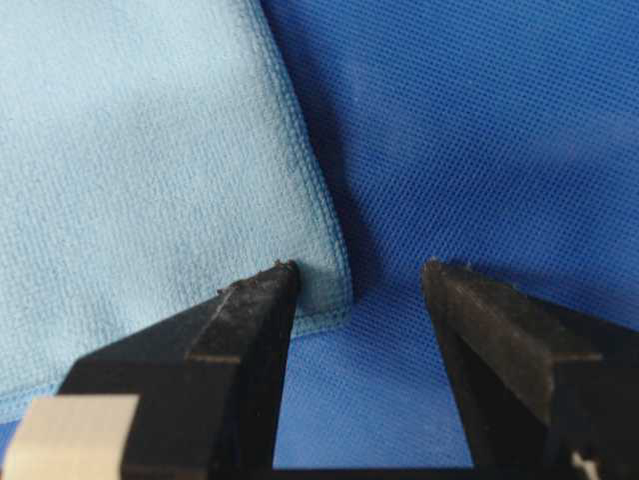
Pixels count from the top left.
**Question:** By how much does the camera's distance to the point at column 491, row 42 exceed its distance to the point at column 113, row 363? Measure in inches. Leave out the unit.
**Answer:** 2.3

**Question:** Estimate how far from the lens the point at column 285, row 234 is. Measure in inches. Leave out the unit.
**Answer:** 5.8

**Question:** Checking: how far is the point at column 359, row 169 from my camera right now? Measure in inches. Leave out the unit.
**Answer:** 6.0

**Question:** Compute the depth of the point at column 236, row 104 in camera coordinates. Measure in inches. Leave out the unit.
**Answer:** 5.6

